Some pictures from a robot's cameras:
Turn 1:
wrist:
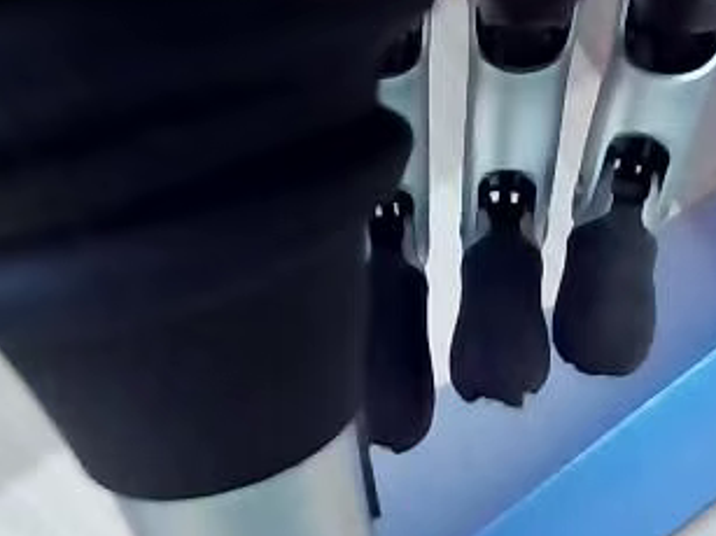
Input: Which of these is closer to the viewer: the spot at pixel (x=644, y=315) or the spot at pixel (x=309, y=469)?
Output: spot at pixel (x=309, y=469)
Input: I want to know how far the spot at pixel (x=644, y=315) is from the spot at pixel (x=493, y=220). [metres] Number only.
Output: 0.036
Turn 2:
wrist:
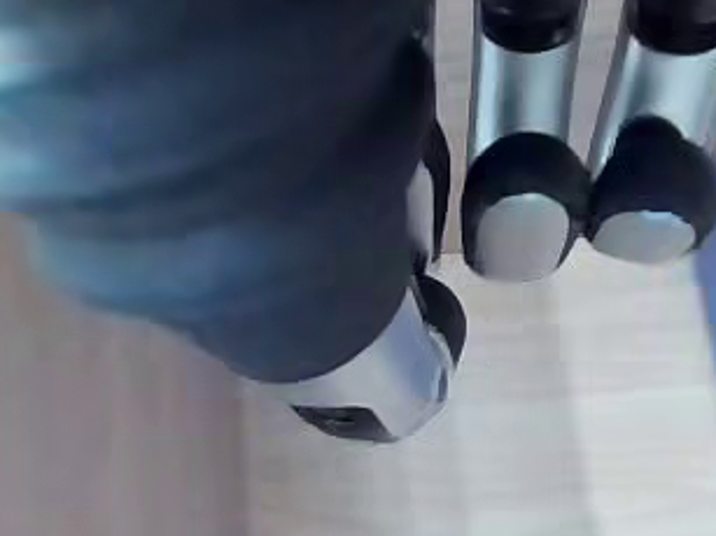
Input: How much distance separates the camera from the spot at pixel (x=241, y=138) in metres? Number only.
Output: 0.052
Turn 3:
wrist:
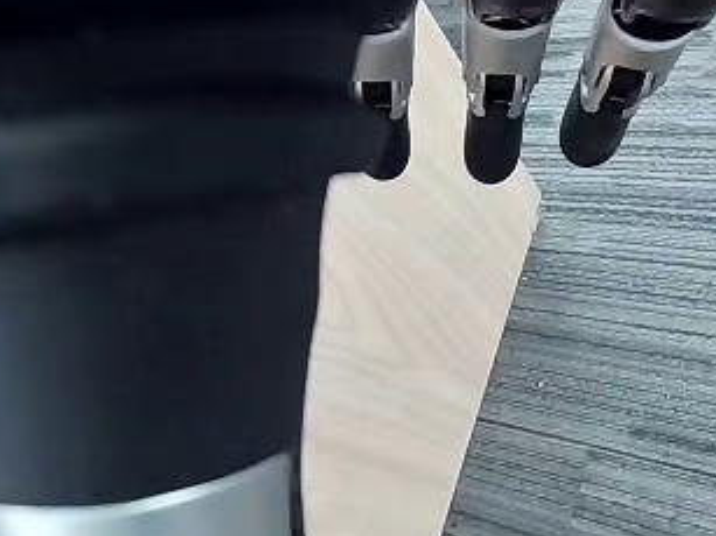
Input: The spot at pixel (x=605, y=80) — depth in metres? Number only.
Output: 0.153
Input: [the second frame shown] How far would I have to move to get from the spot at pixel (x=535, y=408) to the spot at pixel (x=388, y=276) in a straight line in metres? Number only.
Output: 0.394
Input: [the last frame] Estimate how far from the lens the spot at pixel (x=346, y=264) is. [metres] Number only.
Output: 0.450
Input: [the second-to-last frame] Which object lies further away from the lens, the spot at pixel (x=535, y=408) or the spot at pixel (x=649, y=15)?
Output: spot at pixel (x=535, y=408)
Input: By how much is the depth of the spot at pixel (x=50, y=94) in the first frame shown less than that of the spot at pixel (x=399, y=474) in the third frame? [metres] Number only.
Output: 0.513
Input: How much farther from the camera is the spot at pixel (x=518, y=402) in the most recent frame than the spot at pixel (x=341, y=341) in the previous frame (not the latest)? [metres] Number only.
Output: 0.576
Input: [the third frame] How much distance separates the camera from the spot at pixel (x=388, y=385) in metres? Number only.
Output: 0.519
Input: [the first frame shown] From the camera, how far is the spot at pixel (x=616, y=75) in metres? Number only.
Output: 0.125
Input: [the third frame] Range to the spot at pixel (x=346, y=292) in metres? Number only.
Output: 0.455
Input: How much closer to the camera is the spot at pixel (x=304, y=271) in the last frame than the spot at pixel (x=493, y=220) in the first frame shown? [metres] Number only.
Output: 0.084
